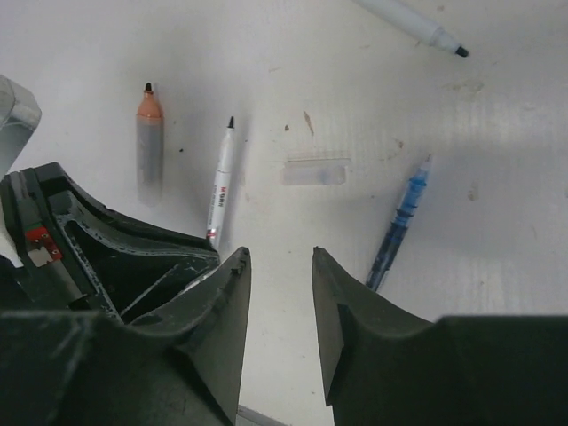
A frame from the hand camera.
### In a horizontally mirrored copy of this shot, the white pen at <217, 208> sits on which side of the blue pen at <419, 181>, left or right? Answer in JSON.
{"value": "right"}

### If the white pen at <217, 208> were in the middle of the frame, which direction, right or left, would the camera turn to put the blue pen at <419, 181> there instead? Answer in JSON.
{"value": "right"}

